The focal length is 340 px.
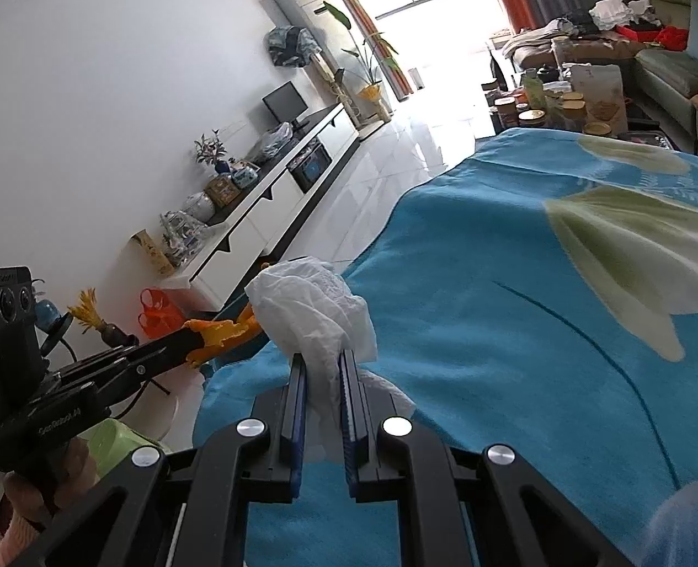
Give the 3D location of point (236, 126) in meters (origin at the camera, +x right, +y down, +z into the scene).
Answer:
(-0.776, -1.116, 2.123)

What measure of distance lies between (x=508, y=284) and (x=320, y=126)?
251.1 cm

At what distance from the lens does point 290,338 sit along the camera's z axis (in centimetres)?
12.3

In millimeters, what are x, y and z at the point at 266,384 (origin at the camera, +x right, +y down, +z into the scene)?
(-57, 72, 227)

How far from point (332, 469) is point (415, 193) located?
0.757ft

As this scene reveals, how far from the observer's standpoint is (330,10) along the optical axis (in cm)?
235.8

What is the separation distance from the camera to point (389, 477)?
6.4cm

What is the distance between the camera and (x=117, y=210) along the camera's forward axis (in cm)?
143.9

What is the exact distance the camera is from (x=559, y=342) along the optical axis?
0.16 m

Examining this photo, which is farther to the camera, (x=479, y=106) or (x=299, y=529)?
(x=479, y=106)

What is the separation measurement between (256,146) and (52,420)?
96.06 inches

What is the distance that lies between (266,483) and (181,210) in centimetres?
197.1

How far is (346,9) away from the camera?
99.76 inches

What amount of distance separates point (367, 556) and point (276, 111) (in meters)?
2.73

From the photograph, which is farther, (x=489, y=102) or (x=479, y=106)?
(x=479, y=106)

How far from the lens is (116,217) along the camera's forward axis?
1437mm

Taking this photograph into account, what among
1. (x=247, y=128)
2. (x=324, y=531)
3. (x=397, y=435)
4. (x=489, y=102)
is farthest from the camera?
(x=247, y=128)

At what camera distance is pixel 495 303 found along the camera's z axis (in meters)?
0.19

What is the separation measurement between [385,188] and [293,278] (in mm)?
1983

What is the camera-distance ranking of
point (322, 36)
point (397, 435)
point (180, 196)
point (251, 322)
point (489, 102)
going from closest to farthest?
point (397, 435) → point (251, 322) → point (489, 102) → point (180, 196) → point (322, 36)

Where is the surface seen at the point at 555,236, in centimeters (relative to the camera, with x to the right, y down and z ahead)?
(13.7, -3.0, 19.2)

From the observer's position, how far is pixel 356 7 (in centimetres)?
258.0
